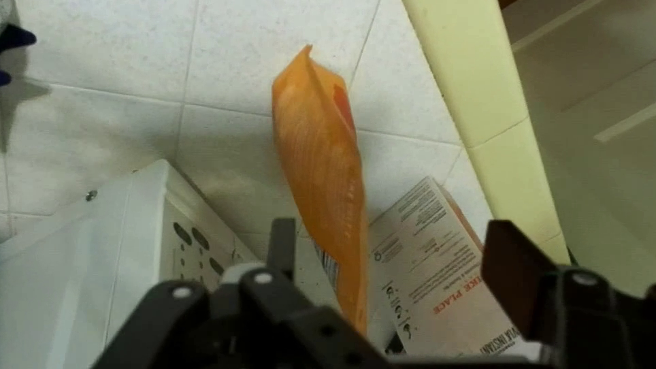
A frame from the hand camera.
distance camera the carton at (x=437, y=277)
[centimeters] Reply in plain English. The carton at (x=437, y=277) is at a depth of 35.6 centimeters.
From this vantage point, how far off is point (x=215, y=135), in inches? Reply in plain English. The distance from the camera to point (x=215, y=135) is 13.5 inches.
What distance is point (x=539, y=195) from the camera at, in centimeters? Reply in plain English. Seen from the camera, point (x=539, y=195) lies at a depth of 44.3 centimeters.
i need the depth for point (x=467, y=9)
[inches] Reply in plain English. The camera is separated from point (x=467, y=9) by 12.9 inches.
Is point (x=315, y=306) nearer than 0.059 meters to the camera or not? no
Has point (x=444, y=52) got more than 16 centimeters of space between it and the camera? yes
